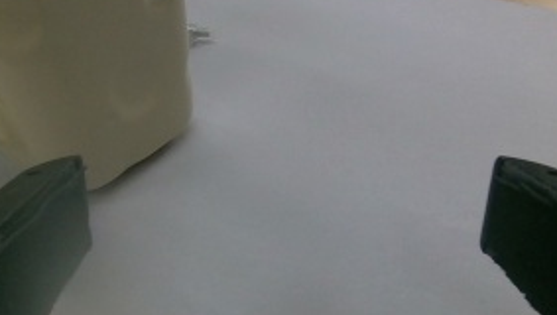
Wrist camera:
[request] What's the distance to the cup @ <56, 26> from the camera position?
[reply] 12.6 cm.
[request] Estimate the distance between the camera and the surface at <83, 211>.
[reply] 8.2 cm.
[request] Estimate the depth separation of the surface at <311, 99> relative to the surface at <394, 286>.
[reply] 8.6 cm.
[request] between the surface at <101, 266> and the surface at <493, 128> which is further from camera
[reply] The surface at <493, 128>.
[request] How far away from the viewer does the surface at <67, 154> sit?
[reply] 15.5 cm.
